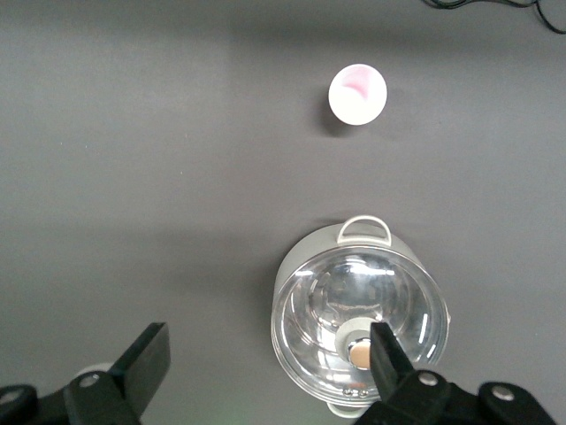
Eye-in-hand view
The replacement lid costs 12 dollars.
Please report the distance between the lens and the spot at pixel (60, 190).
Roughly 58.2 centimeters
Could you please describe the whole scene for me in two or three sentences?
A white pot with a transparent lid sits on a grey surface, with a small white cup standing beyond it. Two black gripper fingers reach in from the bottom of the view, one of them overlapping the pot. A black cable is partly visible in the top right corner.
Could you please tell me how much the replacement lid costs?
12 dollars
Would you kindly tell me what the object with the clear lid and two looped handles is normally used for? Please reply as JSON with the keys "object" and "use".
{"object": "pot", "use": "cooking food"}
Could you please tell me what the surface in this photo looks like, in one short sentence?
It is a plain, smooth grey surface.
